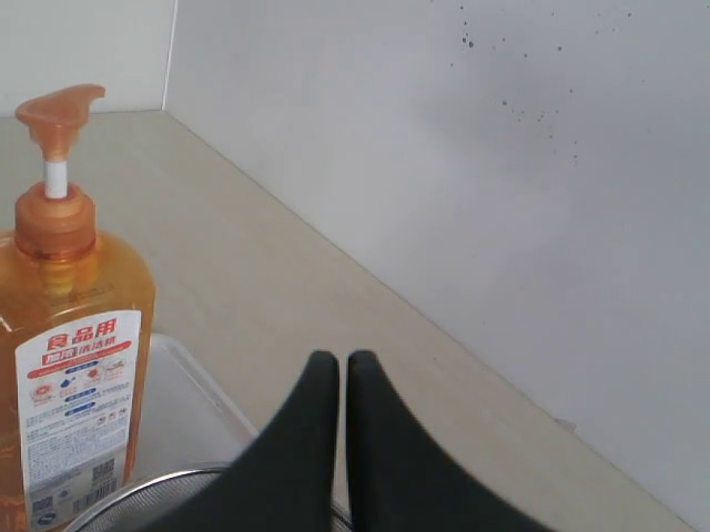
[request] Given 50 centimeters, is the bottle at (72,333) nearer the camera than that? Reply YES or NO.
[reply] YES
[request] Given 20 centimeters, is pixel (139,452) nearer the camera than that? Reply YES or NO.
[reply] NO
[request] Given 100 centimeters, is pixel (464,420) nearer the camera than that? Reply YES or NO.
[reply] YES
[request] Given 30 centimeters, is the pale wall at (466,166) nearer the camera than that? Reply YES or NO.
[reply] NO
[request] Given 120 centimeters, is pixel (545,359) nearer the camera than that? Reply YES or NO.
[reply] YES
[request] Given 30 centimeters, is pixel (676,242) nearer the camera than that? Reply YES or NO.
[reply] NO
